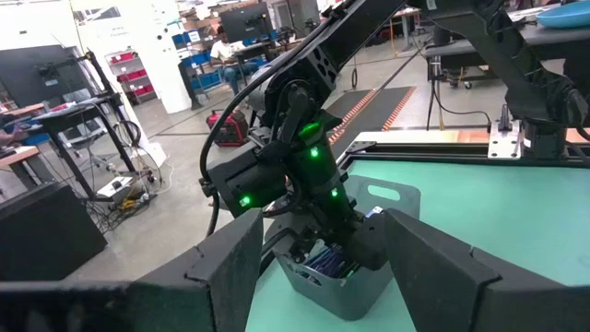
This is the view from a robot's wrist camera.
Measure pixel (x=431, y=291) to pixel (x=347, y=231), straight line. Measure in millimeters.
264 mm
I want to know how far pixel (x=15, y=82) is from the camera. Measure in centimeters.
240.4 cm
